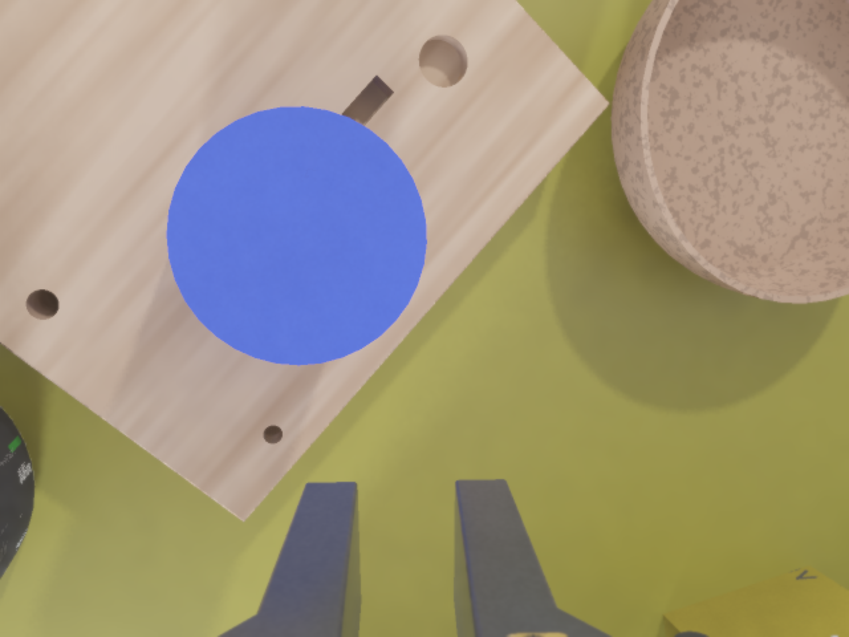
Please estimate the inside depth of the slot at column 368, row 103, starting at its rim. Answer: 1 cm
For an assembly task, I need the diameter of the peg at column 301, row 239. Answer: 4 cm
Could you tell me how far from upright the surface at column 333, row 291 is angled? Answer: 90°
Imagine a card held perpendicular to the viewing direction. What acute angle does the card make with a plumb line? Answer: 74°
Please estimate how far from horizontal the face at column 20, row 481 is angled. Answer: 90°
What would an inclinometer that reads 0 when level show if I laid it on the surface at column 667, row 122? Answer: 0°
